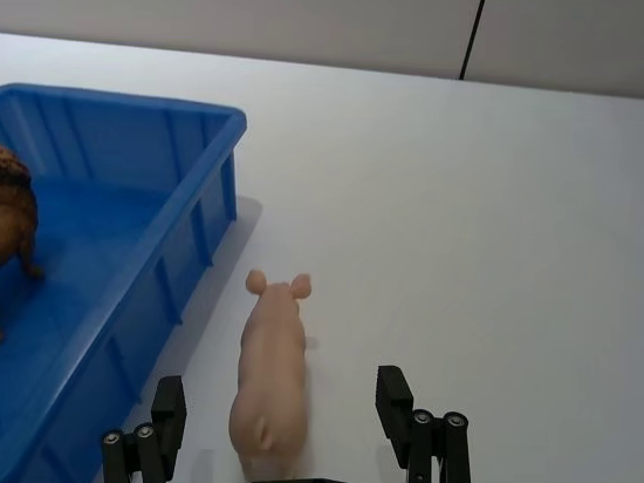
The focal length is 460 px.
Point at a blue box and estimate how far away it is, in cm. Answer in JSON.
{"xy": [0, 447], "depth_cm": 13.4}
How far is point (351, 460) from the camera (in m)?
0.202
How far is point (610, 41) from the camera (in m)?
0.420
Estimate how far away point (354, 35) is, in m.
0.480
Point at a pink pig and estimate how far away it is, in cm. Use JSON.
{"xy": [267, 429], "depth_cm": 16.3}
